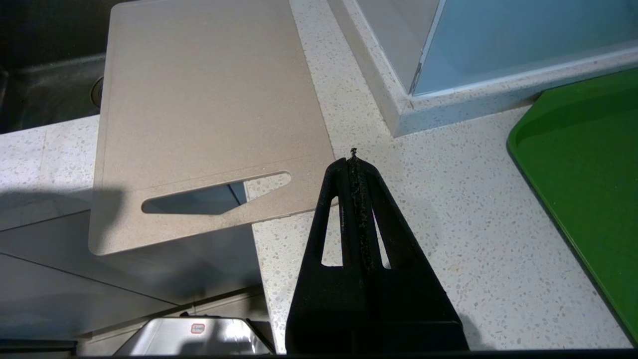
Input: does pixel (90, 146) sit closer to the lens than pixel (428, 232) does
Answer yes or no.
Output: No.
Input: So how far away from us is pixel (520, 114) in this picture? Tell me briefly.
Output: Close to 14.0 in.
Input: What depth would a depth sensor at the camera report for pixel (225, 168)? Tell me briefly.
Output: Depth: 12.8 in.
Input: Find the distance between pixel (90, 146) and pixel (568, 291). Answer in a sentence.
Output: It's about 18.8 in.
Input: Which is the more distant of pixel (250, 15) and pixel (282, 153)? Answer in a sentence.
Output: Pixel (250, 15) is more distant.
